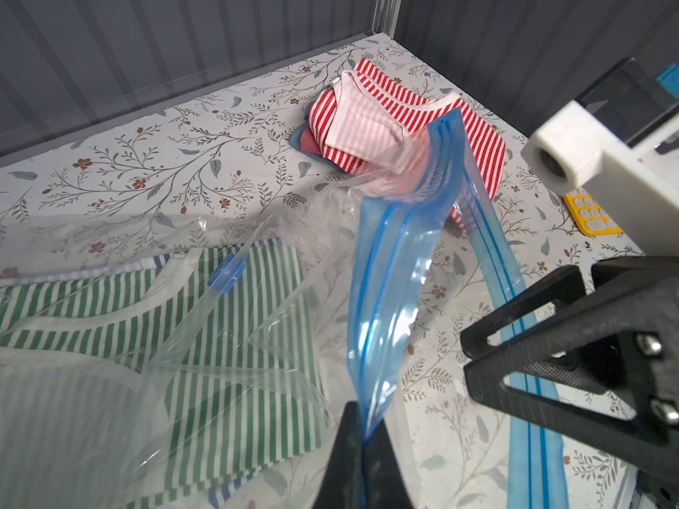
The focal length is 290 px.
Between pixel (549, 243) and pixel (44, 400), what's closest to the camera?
Pixel (44, 400)
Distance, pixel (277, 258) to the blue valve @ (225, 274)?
55 millimetres
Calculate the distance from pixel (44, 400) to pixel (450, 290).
398 millimetres
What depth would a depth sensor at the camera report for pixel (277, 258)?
325 millimetres
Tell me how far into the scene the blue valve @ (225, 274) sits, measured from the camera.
314 millimetres
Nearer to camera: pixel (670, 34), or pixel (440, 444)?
Pixel (440, 444)
